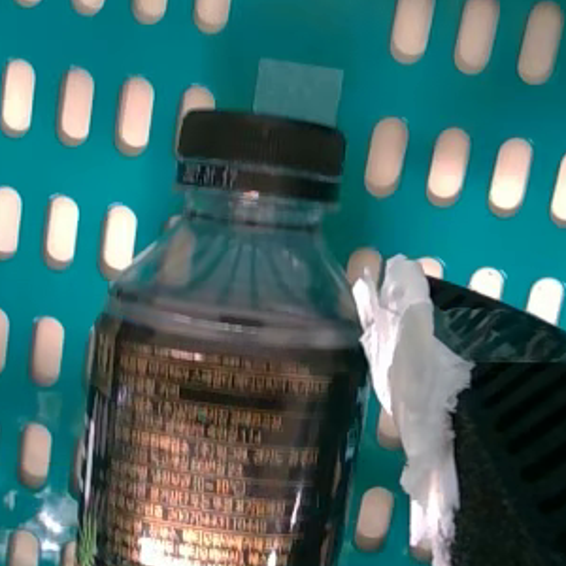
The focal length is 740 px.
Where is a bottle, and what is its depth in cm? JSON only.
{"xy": [225, 400], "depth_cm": 15.3}
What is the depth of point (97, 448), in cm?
16.7
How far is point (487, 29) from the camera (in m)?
0.203
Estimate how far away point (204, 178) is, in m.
0.164
